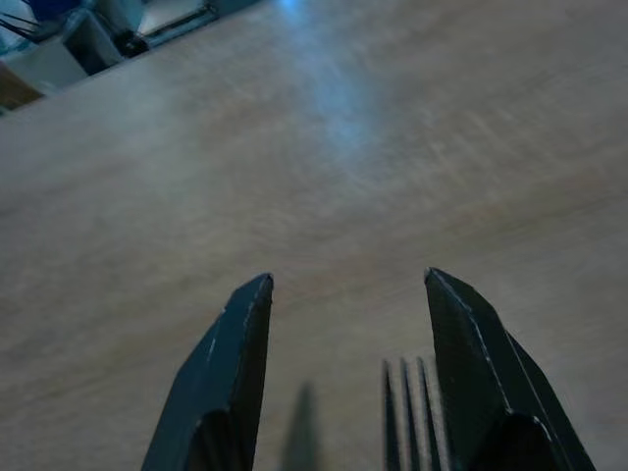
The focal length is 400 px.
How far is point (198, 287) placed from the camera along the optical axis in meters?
0.217

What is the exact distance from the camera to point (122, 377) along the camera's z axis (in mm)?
192

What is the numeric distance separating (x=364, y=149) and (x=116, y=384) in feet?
0.601

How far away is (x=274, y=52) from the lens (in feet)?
1.303

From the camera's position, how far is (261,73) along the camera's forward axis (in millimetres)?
379

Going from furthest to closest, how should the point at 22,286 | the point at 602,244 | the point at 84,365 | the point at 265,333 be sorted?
the point at 22,286 > the point at 84,365 > the point at 602,244 > the point at 265,333

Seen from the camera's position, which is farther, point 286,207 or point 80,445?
point 286,207

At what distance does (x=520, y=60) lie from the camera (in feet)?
0.858

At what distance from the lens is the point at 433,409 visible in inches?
5.35

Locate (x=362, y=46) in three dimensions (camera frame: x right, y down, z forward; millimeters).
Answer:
(37, -157, 348)

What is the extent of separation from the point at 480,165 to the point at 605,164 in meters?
0.053

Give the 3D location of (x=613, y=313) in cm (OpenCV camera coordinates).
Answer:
(10.1, 2.8, 14.0)

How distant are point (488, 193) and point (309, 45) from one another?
258 mm

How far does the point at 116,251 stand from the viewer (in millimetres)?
264

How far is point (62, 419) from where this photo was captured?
188 mm

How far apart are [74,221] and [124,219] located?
0.171 feet

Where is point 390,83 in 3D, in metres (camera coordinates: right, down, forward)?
(0.051, -0.106, 0.294)

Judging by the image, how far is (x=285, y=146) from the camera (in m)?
0.283

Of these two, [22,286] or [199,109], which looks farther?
[199,109]

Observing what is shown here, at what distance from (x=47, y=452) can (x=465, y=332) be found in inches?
7.57

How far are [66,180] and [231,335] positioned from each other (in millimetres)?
358

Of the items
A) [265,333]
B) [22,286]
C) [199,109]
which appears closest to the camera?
[265,333]

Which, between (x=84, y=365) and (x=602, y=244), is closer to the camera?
(x=602, y=244)
